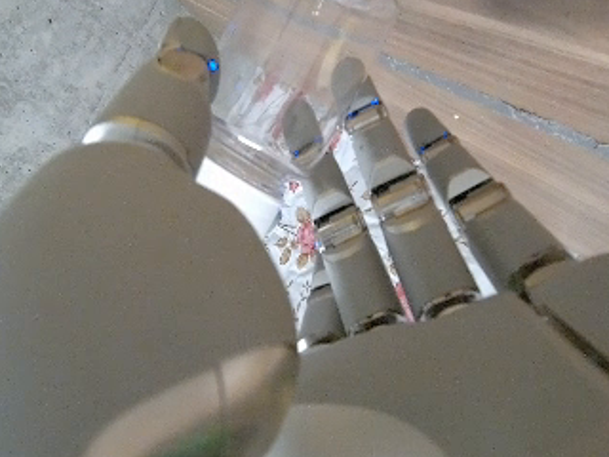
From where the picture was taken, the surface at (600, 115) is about 20.6 cm away.
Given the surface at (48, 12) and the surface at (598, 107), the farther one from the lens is the surface at (48, 12).
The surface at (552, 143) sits 26.2 cm from the camera.
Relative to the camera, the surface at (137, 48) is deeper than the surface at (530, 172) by 38.3 cm.
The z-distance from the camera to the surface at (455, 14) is 20.9 cm.
